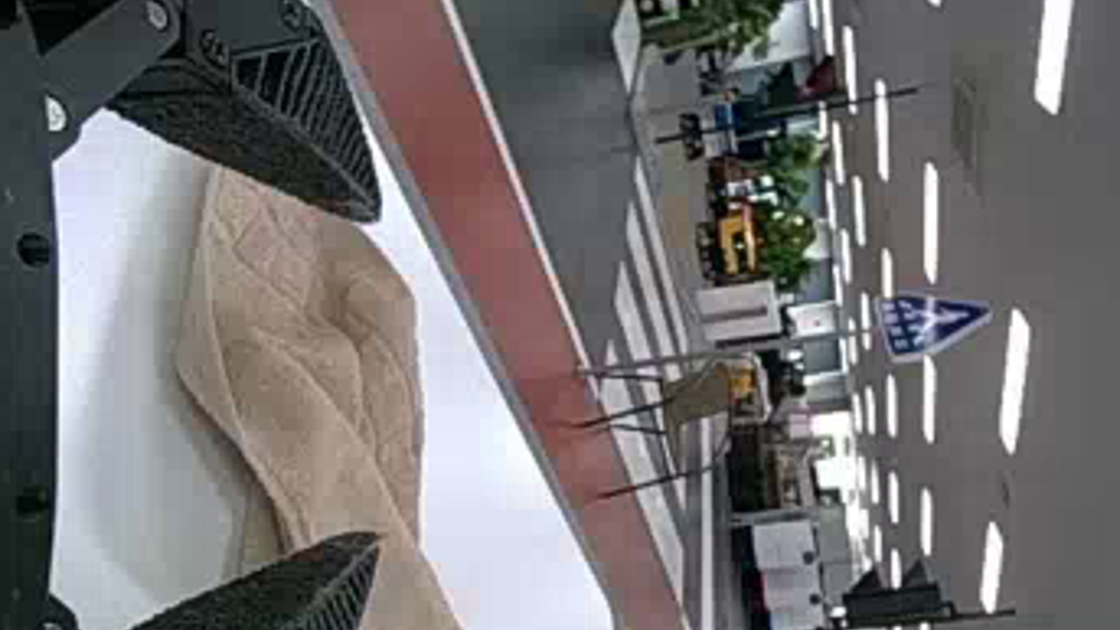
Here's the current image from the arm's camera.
the blue-and-white sign length = 0.46 m
the blue-and-white sign vs the towel closest = The towel
